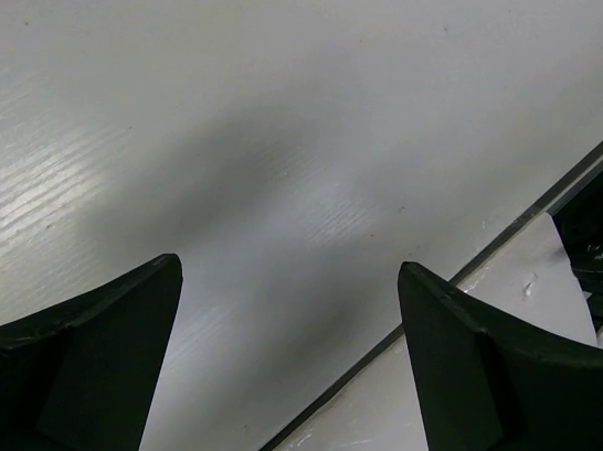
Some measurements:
The point at 542,66 is how far from the camera? Tell me briefly.
Around 29.3cm.

Which object lies further away from the lens, the point at 317,83 or the point at 548,77? Tell me briefly.
That's the point at 548,77.

Let me know the depth of the point at 119,133. Tell me briefly.
Its depth is about 20.4cm.

Are the camera and the point at 319,175 separated by more than 10cm?
Yes

